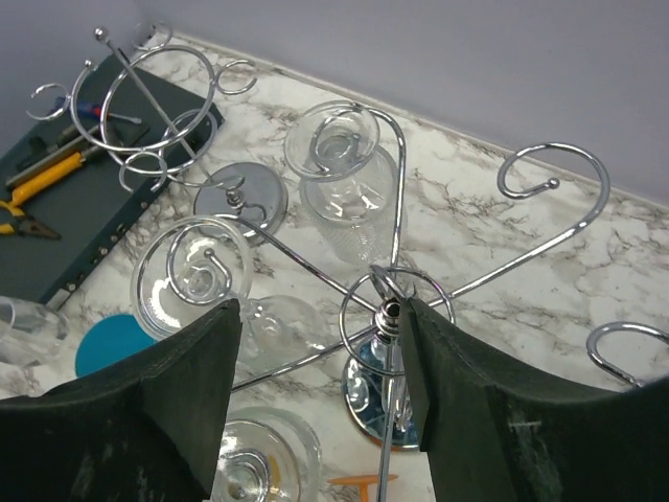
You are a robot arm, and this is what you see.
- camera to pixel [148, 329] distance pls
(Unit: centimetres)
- ~21.0 cm.
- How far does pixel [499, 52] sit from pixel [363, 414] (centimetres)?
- ~46.0 cm.
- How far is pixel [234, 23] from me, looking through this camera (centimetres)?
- ~73.2 cm.
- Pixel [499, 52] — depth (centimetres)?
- ~49.0 cm.
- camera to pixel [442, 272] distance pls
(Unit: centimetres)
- ~54.4 cm.
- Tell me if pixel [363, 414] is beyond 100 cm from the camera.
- No.
